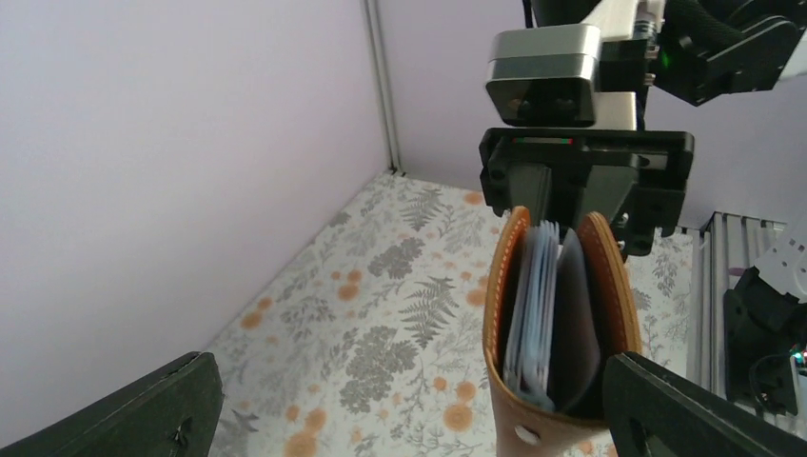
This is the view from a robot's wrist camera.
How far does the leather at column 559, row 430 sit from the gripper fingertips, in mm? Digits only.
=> 46
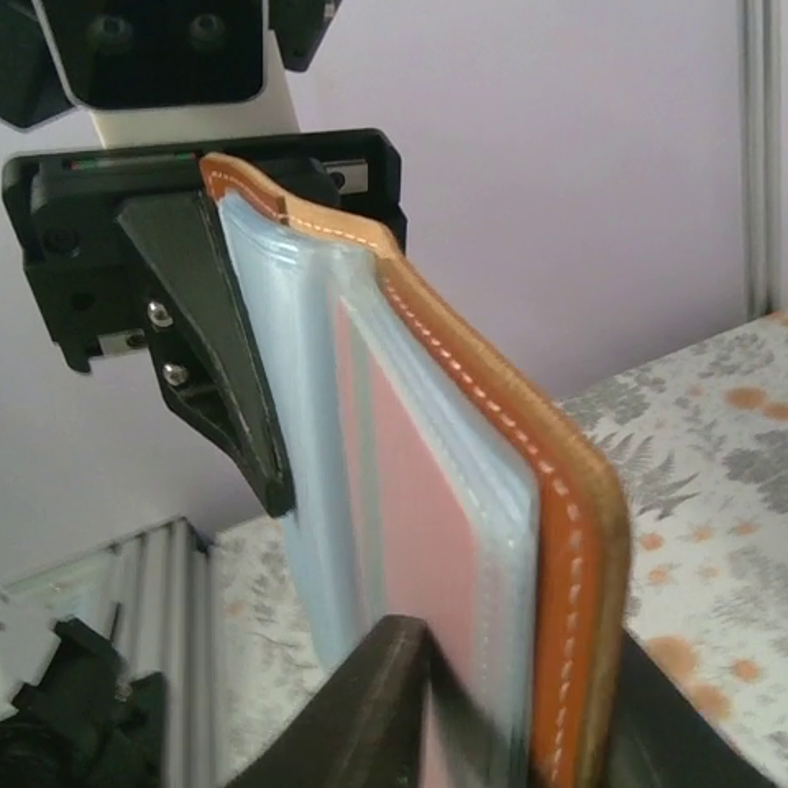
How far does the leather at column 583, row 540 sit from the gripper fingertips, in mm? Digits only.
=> 40
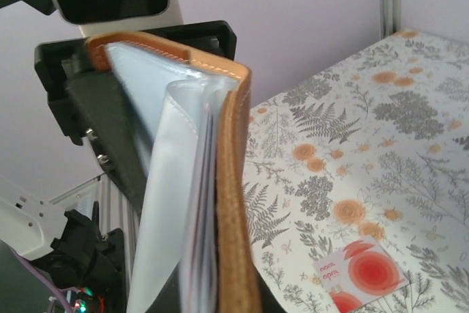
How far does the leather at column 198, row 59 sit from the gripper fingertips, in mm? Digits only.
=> 73
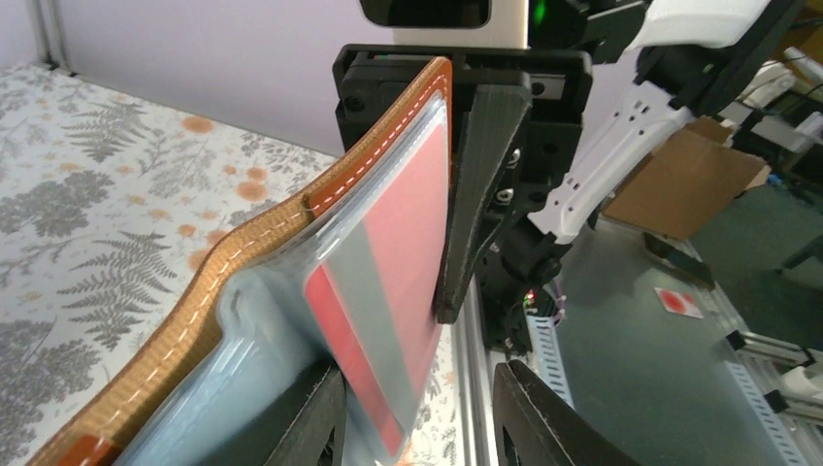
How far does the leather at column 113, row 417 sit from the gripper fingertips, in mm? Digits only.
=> 59
